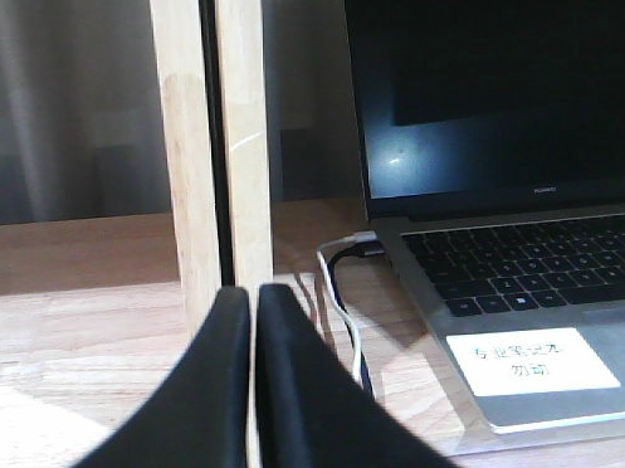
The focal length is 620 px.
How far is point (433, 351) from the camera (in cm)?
36.9
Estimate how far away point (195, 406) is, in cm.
7.6
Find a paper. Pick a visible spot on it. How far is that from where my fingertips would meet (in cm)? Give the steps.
Where the fingertips would meet: at (253, 327), depth ≈ 12.0 cm
Paper: at (519, 362), depth ≈ 34.4 cm
Ahead = object depth − fingertip depth = 34.4 − 12.0 = 22.4 cm
Right of the fingertips ≈ 14.7 cm
Down from the fingertips ≈ 7.4 cm
Distance = √(ahead² + right² + down²) = √(22.4² + 14.7² + 7.4²) = 27.8 cm
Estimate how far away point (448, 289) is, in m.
0.41
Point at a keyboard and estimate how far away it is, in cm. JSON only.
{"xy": [595, 259], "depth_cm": 43.4}
